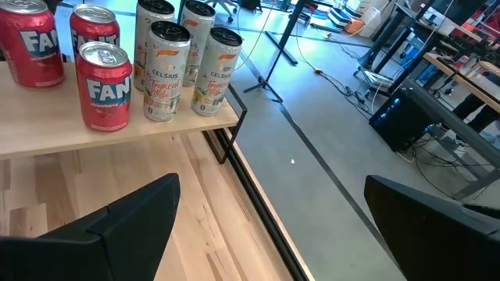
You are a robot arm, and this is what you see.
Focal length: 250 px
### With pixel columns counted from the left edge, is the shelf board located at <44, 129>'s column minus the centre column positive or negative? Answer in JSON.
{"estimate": "negative"}

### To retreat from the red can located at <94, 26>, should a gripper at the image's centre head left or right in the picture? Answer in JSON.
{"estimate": "right"}

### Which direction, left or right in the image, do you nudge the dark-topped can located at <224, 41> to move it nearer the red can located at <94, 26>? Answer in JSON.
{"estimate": "left"}

